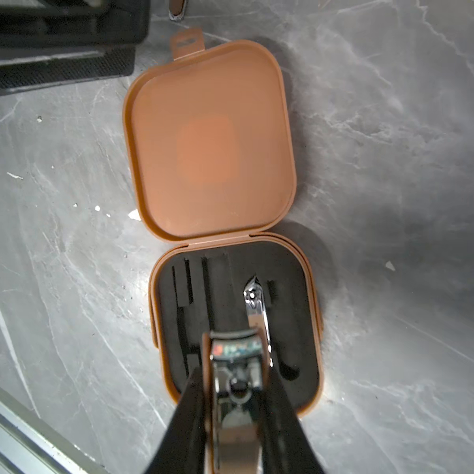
To grasp the brown lid, the gripper must open about 10.8 centimeters.
The range from the camera to the brown lid is 17.3 centimeters.
